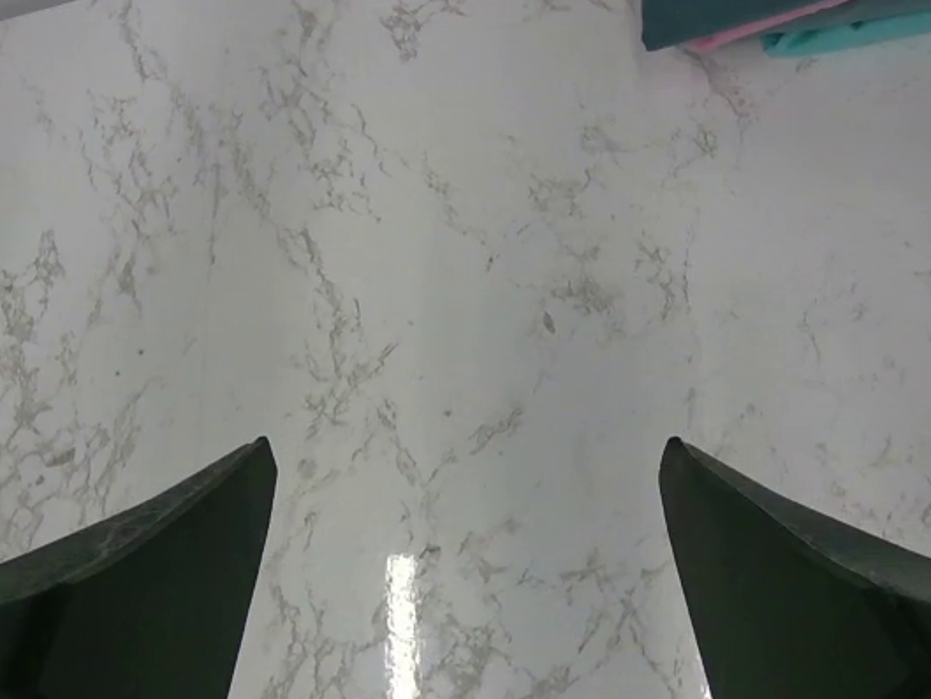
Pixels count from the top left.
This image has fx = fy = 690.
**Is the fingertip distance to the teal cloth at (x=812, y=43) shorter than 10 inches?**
nope

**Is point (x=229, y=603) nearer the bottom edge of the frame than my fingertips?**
yep

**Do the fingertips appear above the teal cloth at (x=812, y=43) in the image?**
nope

